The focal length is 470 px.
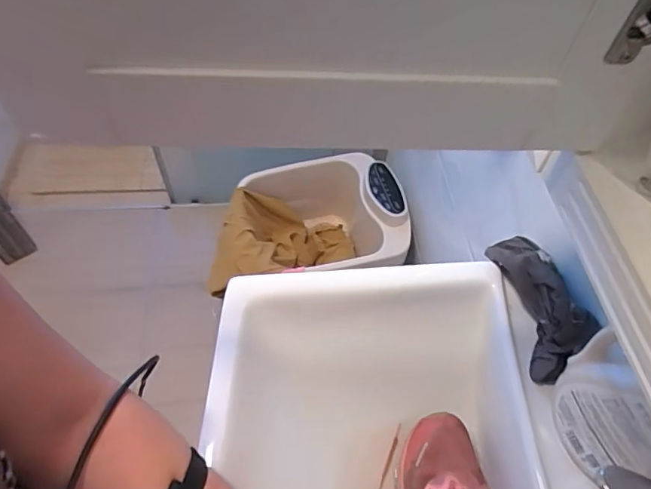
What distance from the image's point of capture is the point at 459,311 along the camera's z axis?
674mm

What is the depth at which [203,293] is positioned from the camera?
65.57 inches

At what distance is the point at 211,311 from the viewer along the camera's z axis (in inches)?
64.45

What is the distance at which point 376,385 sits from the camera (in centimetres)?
67.4

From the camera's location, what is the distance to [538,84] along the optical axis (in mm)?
341

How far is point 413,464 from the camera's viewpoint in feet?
1.99

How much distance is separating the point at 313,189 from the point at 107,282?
0.82 meters

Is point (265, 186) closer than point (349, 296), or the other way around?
point (349, 296)

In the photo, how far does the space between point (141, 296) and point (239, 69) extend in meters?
1.52

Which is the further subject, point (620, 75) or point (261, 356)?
point (261, 356)

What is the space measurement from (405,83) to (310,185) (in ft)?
3.83

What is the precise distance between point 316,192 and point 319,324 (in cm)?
89.4

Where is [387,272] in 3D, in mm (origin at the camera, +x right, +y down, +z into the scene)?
(90, 40, 682)

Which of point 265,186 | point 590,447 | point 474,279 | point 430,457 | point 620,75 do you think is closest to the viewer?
point 620,75

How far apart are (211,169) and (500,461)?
1320 mm

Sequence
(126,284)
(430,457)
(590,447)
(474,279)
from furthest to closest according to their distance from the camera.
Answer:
1. (126,284)
2. (474,279)
3. (430,457)
4. (590,447)

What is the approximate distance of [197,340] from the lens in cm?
161.7

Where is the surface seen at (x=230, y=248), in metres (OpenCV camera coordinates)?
(-0.261, 0.012, 1.295)

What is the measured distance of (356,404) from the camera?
0.67 metres

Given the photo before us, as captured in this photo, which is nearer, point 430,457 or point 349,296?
point 430,457

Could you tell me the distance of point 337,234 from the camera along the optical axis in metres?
1.53

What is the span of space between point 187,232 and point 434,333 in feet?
4.35

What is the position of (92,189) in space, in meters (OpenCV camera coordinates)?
(-1.018, -0.238, 2.074)
